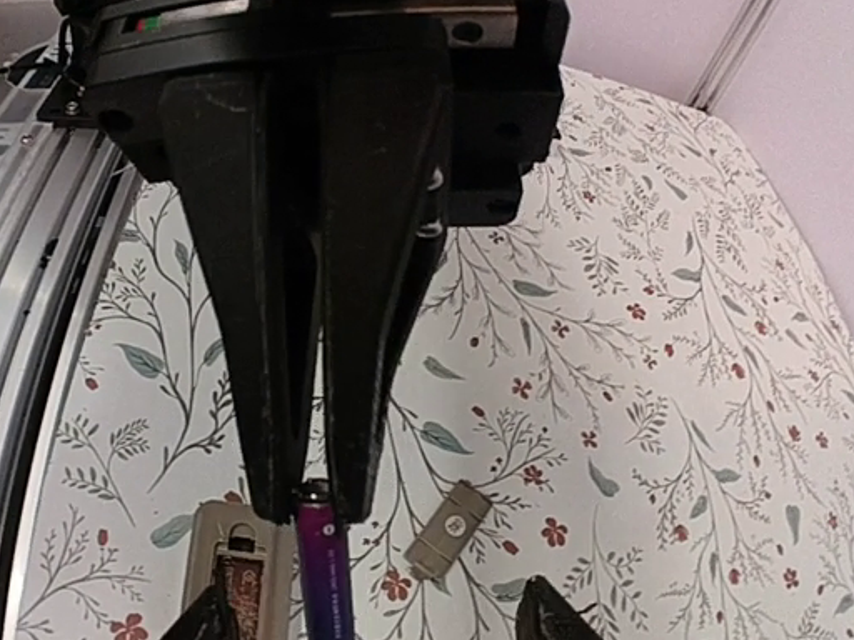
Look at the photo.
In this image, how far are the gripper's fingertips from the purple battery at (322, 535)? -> I estimate 1.6 cm.
